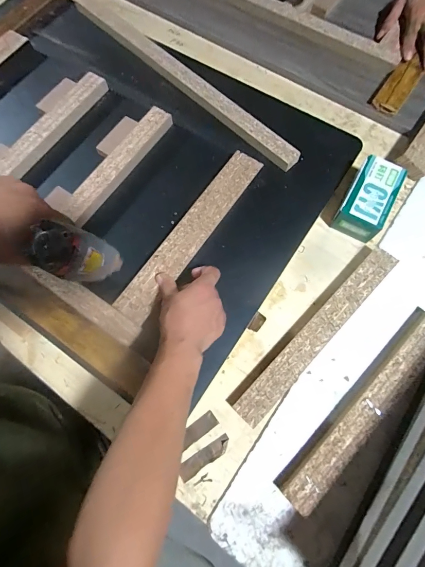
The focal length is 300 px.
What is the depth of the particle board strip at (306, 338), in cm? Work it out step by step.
Endpoints: (391, 256), (242, 418)
True size ≈ 30.5 cm
Size in pixels = √((391 − 242)² + (418 − 256)²) = 220 px
Distance from the camera = focal length × true size / size in pixels = 300 × 30.5 / 220 = 41.6 cm
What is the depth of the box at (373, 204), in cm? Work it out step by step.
Endpoints: (388, 161), (351, 237)
True size ≈ 12.9 cm
Size in pixels = √((388 − 351)² + (237 − 161)²) = 85 px
Distance from the camera = focal length × true size / size in pixels = 300 × 12.9 / 85 = 45.5 cm
